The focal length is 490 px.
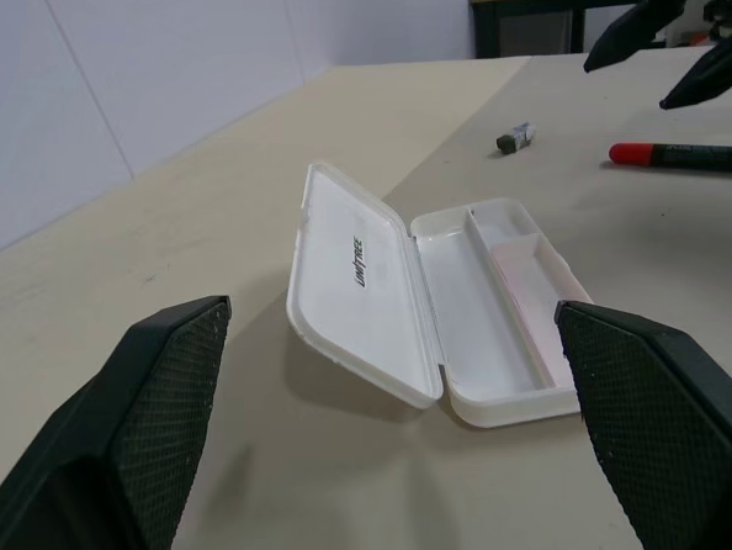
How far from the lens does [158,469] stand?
67 mm

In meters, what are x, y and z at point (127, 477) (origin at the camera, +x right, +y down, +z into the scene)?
(-0.030, 0.026, 0.059)

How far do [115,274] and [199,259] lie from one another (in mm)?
81

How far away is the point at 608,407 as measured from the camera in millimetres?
84

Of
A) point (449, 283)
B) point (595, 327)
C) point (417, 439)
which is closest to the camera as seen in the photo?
point (595, 327)

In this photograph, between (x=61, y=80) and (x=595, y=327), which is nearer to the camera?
(x=595, y=327)

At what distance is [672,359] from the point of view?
0.068m

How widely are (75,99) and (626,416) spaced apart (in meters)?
0.663

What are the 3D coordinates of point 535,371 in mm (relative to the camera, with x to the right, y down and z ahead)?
(81, 46, 229)

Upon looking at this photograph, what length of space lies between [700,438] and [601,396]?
0.080 feet

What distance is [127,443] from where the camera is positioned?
5.9 centimetres

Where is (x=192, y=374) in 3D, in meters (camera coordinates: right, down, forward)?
(-0.029, 0.017, 0.081)

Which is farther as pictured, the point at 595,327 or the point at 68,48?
the point at 68,48

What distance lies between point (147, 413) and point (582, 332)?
7.7 centimetres

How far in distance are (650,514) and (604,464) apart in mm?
13

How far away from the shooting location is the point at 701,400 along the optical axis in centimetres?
6.3

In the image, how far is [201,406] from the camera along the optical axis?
85 millimetres

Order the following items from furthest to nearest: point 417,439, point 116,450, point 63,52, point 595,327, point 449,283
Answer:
point 63,52, point 449,283, point 417,439, point 595,327, point 116,450

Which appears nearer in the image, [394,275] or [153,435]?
[153,435]

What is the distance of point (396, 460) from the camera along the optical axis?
0.680 ft

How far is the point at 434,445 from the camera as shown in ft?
0.692

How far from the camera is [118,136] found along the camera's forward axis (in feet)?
2.017

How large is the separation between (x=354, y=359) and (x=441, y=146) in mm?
376
